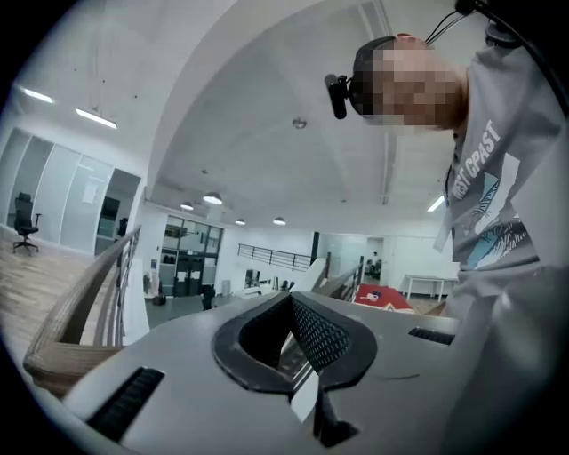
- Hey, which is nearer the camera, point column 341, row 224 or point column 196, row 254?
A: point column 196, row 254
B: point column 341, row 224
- B
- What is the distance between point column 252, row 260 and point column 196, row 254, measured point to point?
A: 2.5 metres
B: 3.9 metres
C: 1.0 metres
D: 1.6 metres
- B
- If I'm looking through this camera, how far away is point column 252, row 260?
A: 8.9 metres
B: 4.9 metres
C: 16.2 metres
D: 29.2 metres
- A
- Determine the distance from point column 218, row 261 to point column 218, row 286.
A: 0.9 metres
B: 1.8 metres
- B
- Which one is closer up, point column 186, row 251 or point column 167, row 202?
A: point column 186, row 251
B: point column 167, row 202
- B
